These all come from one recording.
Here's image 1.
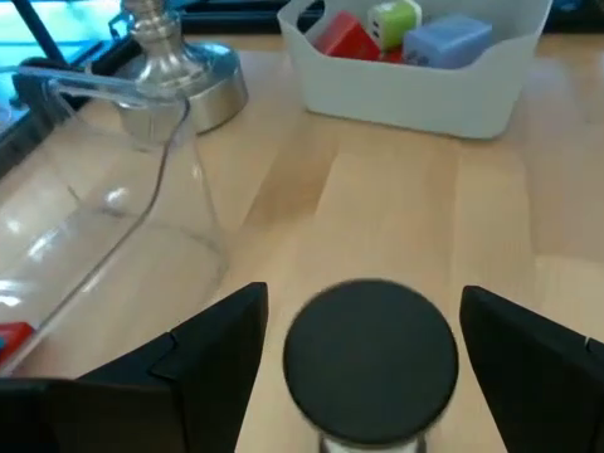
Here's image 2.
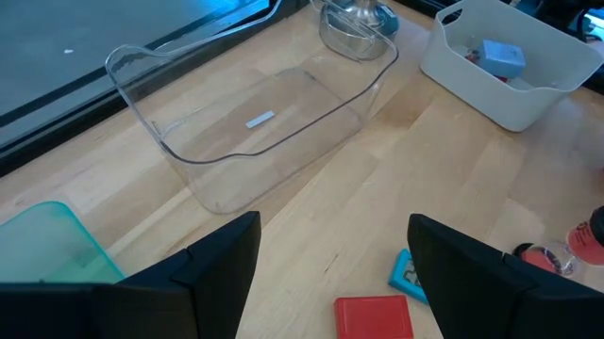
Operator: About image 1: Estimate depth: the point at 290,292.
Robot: 24.2 centimeters
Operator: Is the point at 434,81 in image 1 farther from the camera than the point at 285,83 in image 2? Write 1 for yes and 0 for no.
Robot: 0
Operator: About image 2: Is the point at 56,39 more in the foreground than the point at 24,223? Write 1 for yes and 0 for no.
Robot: 0
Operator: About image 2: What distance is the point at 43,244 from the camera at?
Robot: 24.9 centimeters
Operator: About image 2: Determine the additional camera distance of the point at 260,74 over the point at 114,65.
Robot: 15.2 centimeters
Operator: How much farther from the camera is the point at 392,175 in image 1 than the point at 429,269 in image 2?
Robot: 20.9 centimeters
